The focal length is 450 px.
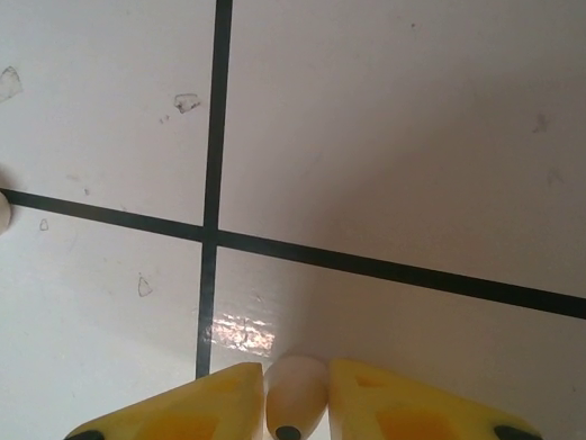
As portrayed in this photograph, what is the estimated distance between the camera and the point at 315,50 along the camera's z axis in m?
0.089

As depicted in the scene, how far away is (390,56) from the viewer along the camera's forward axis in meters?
0.085

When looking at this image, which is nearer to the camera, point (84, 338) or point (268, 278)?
point (268, 278)

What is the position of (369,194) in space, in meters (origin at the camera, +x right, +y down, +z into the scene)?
(0.016, -0.005, 0.091)

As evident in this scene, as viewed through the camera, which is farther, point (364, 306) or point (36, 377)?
point (36, 377)

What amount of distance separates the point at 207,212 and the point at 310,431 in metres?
0.053

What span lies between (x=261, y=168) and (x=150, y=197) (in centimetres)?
3.1

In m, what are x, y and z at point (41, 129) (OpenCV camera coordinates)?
(-0.067, -0.024, 0.115)

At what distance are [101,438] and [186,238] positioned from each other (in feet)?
0.173

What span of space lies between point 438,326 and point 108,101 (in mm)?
92

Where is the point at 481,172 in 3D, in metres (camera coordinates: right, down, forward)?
(0.035, -0.009, 0.084)

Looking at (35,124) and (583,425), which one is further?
(35,124)

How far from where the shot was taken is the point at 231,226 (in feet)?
0.337

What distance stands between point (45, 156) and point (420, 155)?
0.096 m

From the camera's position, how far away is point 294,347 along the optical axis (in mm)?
103

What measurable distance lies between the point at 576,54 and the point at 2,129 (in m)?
0.135

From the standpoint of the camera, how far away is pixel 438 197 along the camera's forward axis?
87mm

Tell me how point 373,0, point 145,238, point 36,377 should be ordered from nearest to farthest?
point 373,0
point 145,238
point 36,377

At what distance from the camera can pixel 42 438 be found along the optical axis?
0.454 ft

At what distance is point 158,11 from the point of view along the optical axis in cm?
9.9

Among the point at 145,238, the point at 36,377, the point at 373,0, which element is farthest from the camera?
the point at 36,377

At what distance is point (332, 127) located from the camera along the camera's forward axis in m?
0.091

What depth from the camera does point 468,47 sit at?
0.264 feet
